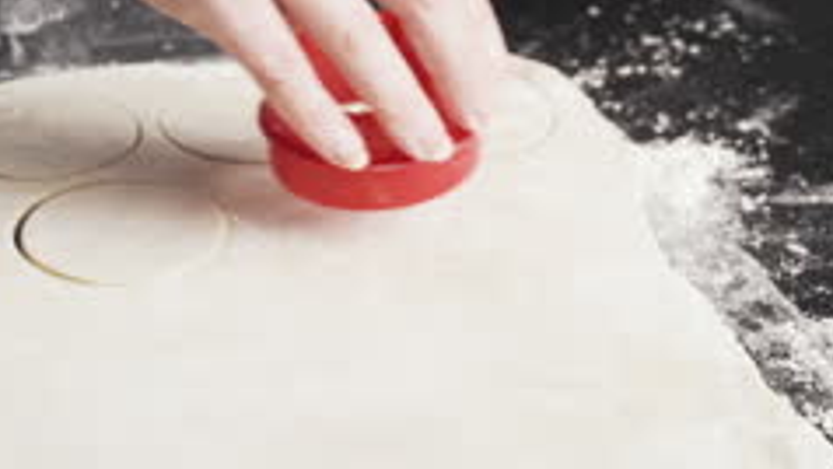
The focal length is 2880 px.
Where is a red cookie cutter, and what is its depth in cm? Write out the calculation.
Position in the image: (383, 152)
Endpoints: (260, 127), (474, 169)
Apparent size = sqrt((474 - 260)^2 + (169 - 127)^2) = 218 px
Physical size: about 8.0 cm
Depth = focal length * physical size / apparent size = 2880 * 8.0 / 218 = 105.7 cm
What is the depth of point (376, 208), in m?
1.065
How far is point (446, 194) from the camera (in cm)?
108.4
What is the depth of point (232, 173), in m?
1.115
